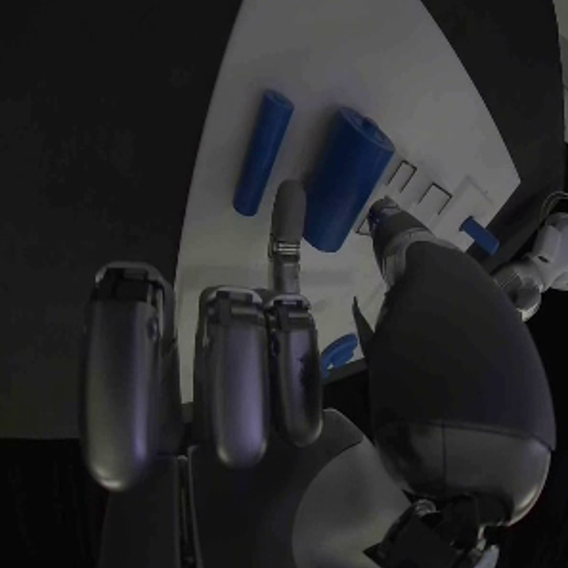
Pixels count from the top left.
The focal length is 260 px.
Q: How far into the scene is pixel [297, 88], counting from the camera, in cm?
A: Approx. 10.0 centimetres.
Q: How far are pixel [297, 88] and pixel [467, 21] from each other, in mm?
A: Approx. 109 millimetres.
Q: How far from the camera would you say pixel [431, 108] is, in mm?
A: Approx. 126 millimetres.
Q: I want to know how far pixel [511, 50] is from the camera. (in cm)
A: Approx. 10.7 centimetres.
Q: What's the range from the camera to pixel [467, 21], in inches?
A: Approx. 3.5 inches.
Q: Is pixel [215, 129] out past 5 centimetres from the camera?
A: Yes.
